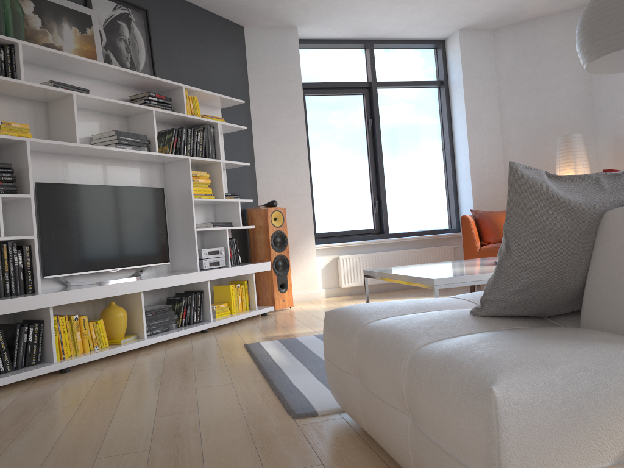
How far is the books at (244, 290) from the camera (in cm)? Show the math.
Edge pixels: (231, 281), (249, 309)
Physical size ≈ 31.7 cm
Size in the image = √((249 - 231)² + (309 - 281)²) = 33 px
Focal length ≈ 540 px
Distance = focal length · physical size / size in the image = 540 · 31.7 / 33 = 518.7 cm
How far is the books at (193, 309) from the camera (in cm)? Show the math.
Edge pixels: (193, 290), (196, 323)
Physical size ≈ 26.8 cm
Size in the image = √((196 - 193)² + (323 - 290)²) = 33 px
Distance = focal length · physical size / size in the image = 540 · 26.8 / 33 = 438.5 cm
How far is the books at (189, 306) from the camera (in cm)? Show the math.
Edge pixels: (186, 291), (189, 324)
Physical size ≈ 27.5 cm
Size in the image = √((189 - 186)² + (324 - 291)²) = 33 px
Distance = focal length · physical size / size in the image = 540 · 27.5 / 33 = 450.0 cm
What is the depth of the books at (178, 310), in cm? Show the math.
Edge pixels: (169, 297), (182, 326)
Physical size ≈ 25.8 cm
Size in the image = √((182 - 169)² + (326 - 297)²) = 32 px
Distance = focal length · physical size / size in the image = 540 · 25.8 / 32 = 435.4 cm
